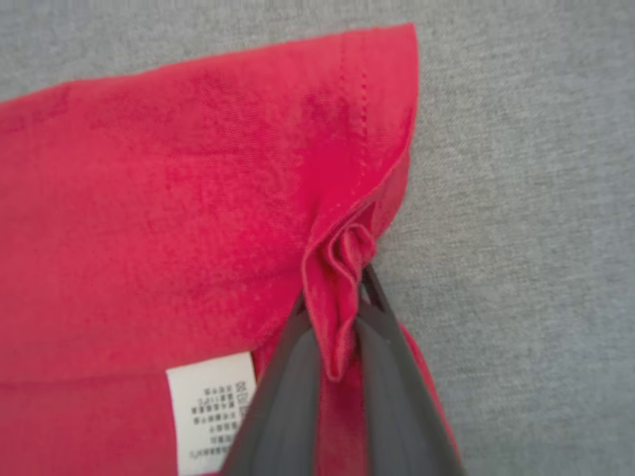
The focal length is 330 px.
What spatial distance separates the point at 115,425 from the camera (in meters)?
0.099

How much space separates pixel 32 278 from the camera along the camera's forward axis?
10.1cm

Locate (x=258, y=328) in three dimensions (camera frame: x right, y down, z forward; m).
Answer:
(-0.017, 0.026, 0.095)

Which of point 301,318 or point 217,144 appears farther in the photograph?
point 217,144

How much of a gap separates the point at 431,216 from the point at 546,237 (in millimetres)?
33

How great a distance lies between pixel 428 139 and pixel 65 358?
129 mm

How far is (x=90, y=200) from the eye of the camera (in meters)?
0.100

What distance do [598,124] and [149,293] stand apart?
14.1 centimetres

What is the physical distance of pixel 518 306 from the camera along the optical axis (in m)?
0.092

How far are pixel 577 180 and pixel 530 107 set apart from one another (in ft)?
0.082

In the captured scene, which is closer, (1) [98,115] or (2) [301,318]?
(2) [301,318]

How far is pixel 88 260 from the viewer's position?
0.329 ft

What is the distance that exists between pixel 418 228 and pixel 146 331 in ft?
0.283

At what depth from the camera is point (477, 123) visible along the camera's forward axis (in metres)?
0.094

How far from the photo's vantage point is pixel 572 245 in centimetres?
9.0

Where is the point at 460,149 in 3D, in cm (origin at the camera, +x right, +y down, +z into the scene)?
(4.2, -2.6, 9.4)

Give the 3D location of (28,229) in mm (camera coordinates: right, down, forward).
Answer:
(-90, -3, 102)

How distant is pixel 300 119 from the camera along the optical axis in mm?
92

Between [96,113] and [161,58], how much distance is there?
27 mm

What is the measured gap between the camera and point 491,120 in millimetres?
94
